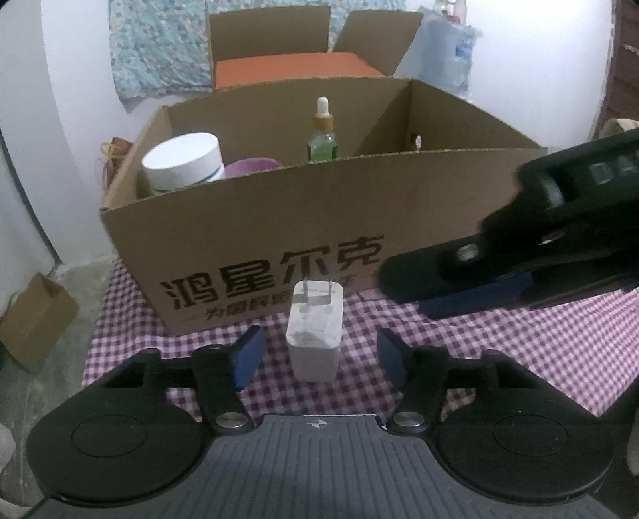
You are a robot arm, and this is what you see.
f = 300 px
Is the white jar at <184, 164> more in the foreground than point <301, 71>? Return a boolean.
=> True
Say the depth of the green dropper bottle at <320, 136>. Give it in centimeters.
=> Approximately 28.6 cm.
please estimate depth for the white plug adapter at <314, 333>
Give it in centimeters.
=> Approximately 14.8 cm.
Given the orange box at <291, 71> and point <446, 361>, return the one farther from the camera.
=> The orange box at <291, 71>.
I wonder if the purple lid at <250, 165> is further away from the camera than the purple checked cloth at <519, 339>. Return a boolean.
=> True
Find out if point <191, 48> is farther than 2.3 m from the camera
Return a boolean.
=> False
